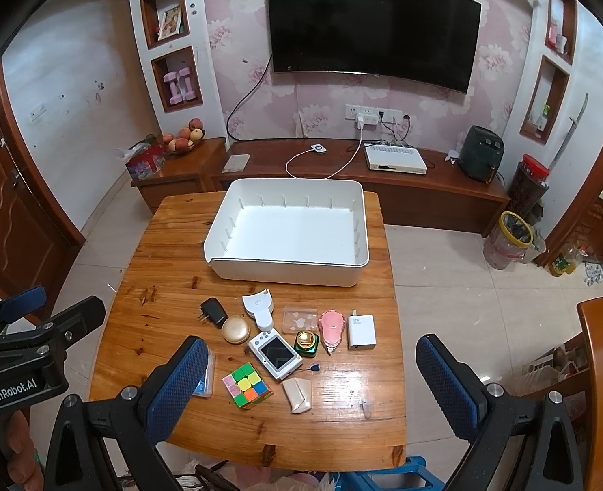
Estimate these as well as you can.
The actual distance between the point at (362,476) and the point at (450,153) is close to 170 centimeters.
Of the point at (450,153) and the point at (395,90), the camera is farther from the point at (450,153).
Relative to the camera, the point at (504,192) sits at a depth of 111 centimeters.
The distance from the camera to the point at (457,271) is 120 centimeters.
